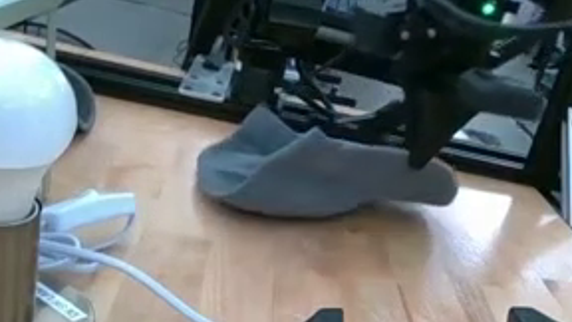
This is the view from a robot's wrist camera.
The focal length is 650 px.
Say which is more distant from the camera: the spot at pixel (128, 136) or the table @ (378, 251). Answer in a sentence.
Between the spot at pixel (128, 136) and the table @ (378, 251), the more distant from the lens is the spot at pixel (128, 136).
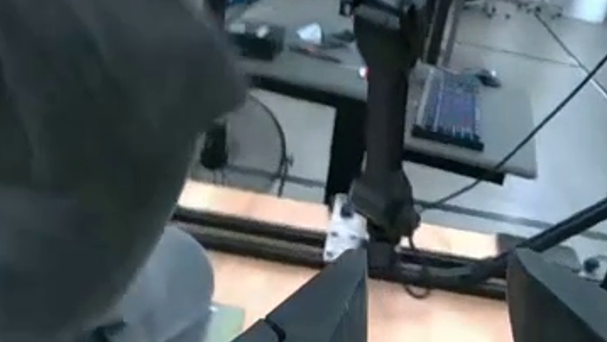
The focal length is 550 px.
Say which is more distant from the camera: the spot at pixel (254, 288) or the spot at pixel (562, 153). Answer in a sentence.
Between the spot at pixel (254, 288) and the spot at pixel (562, 153), the more distant from the lens is the spot at pixel (562, 153).
